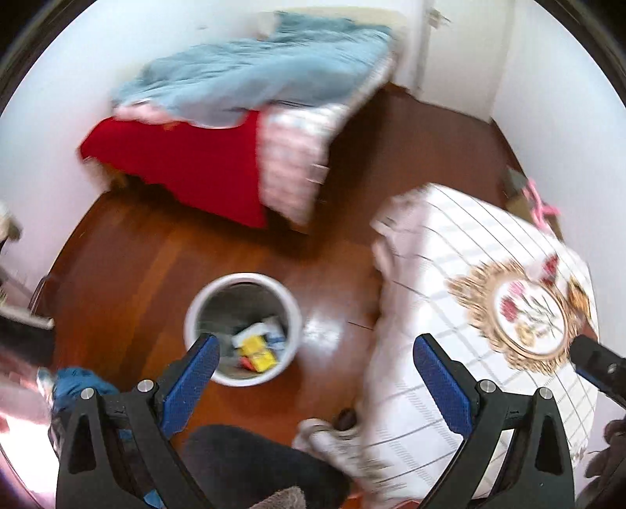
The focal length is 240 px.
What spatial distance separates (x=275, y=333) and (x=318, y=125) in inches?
22.05

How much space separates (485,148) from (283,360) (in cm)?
205.5

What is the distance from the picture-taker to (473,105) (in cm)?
160.9

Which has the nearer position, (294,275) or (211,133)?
(211,133)

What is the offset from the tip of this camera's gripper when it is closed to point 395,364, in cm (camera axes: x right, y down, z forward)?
(10.9, 9.9, 16.2)

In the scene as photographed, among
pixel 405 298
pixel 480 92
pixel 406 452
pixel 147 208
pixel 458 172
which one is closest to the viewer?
pixel 406 452

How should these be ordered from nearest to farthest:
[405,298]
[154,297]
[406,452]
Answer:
[406,452]
[405,298]
[154,297]

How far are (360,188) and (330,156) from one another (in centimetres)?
29.1

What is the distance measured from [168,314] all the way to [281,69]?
0.87m

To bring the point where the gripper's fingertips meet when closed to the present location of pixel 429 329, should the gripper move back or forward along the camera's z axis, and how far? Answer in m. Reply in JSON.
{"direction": "forward", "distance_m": 0.164}

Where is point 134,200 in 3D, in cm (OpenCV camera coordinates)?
(-109.0, -38.8, 111.0)

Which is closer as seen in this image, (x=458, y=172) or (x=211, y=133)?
(x=211, y=133)

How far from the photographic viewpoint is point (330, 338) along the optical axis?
724 millimetres

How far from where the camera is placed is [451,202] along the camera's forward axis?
420mm

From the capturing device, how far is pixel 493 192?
1099mm

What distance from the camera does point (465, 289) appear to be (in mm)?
322

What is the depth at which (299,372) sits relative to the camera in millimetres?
671

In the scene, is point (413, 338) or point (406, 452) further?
point (413, 338)

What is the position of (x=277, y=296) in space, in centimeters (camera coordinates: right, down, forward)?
(-8.4, 7.1, 52.9)

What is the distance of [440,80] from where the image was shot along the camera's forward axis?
1526 mm

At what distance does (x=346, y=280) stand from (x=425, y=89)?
214.6cm

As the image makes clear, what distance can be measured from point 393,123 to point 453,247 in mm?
1513

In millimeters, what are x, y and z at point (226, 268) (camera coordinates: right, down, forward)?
(-330, 11, 861)

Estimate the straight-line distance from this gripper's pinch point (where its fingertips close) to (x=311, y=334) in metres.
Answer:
0.63

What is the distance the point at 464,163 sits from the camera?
1232 millimetres

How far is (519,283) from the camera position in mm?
322

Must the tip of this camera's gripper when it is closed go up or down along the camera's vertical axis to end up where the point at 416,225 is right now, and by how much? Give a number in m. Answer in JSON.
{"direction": "up", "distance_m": 0.113}
